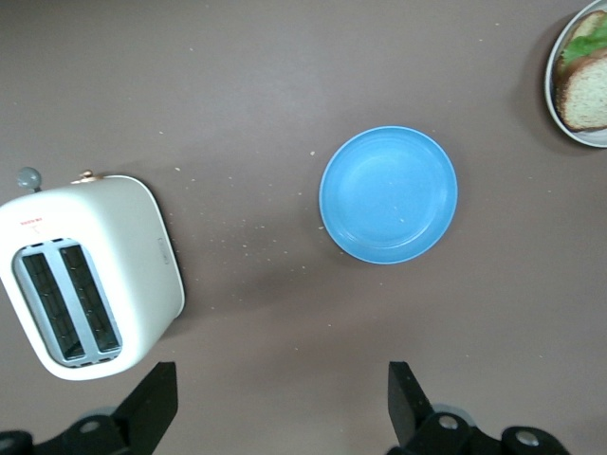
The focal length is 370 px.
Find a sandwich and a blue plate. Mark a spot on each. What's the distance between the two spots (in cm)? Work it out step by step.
Sandwich: pixel (580, 66), depth ≈ 48.5 cm
Blue plate: pixel (389, 185), depth ≈ 54.1 cm
Offset in the image plane ≈ 28.6 cm
Depth offset = 54.1 - 48.5 = 5.6 cm
Distance = √(offset in the image plane² + depth offset²) = √(28.6² + 5.6²) = 29.1 cm
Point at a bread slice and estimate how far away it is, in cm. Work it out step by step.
Position in the image: (582, 92)
Edge pixels: (581, 62), (581, 130)
Span in pixels = 130 - 62 = 68 px
Physical span ≈ 9.3 cm
Depth = focal length · physical span / span in pixels = 370 · 9.3 / 68 = 50.6 cm
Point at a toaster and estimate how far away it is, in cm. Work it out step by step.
Position in the image: (89, 270)
Edge pixels: (62, 188), (120, 370)
Span in pixels = √((120 - 62)² + (370 - 188)²) = 191 px
Physical span ≈ 21.5 cm
Depth = focal length · physical span / span in pixels = 370 · 21.5 / 191 = 41.6 cm
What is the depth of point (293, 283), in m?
0.579
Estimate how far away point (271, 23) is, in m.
0.493
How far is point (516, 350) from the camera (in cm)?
61.5
